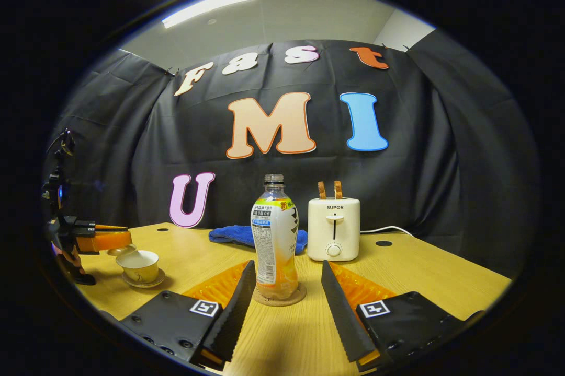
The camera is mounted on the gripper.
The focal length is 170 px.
the depth move for the round coaster @ column 298, row 295 to reach the white toaster @ column 332, row 246, relative to the camera, is farther
For the round coaster @ column 298, row 295 versus the bottle @ column 274, row 221 in the camera frame, the vertical direction is down.
Pushing the bottle @ column 274, row 221 to the white toaster @ column 332, row 246 moves it, in depth from the camera, farther
